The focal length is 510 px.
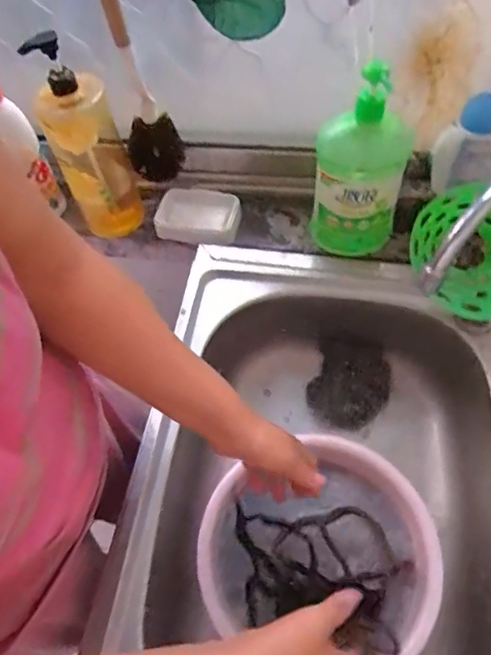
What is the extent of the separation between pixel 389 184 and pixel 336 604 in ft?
1.584

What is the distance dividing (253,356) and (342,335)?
138 millimetres

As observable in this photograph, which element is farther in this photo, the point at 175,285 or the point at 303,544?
the point at 175,285

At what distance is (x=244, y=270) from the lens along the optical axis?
2.408 ft

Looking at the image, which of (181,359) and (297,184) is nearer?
(181,359)

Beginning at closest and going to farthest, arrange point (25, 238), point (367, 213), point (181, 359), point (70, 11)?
point (25, 238)
point (181, 359)
point (367, 213)
point (70, 11)

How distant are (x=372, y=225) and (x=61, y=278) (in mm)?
437

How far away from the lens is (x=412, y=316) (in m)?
0.698

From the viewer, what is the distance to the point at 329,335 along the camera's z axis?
29.26 inches

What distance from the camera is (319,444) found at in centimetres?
63.9

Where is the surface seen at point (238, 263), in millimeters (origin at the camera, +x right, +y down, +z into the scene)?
(-10, -93, 742)

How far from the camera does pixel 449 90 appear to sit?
2.079ft

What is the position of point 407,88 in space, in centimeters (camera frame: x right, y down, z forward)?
(20.9, -30.8, 66.0)

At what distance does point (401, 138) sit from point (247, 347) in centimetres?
35.7

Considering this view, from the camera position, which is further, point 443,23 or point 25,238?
point 443,23

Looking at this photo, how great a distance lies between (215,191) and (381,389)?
1.318 ft

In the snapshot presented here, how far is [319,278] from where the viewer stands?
2.357 ft

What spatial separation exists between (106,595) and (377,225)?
564 millimetres

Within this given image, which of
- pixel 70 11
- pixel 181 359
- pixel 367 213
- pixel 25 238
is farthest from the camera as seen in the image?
pixel 70 11

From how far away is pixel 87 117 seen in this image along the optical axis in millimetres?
677

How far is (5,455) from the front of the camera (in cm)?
32.0

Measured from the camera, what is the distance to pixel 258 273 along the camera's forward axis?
729 millimetres

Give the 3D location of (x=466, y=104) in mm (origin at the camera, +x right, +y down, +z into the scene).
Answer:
(272, -275, 630)
